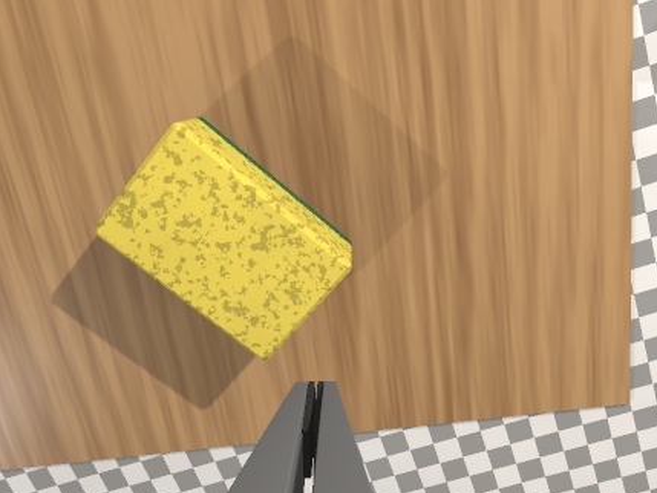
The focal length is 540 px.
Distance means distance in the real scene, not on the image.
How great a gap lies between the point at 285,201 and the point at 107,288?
10.3cm

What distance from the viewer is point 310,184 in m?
0.24

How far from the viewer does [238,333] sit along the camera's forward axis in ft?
0.74

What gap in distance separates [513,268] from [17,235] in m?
0.23

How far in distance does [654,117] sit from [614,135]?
18 mm

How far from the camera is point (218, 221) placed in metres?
0.21

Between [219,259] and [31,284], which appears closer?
[219,259]

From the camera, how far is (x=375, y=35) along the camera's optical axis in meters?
0.22

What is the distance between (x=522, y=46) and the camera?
0.720 ft

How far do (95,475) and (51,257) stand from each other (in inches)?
4.85

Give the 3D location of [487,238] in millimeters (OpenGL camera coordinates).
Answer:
(73, 4, -244)

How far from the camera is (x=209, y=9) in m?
0.22

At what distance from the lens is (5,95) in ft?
0.77

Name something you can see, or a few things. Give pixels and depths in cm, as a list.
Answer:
- sponge [225, 236]: 21.3 cm

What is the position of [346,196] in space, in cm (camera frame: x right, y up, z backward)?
(0.9, 2.2, -24.1)

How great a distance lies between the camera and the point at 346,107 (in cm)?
23.0
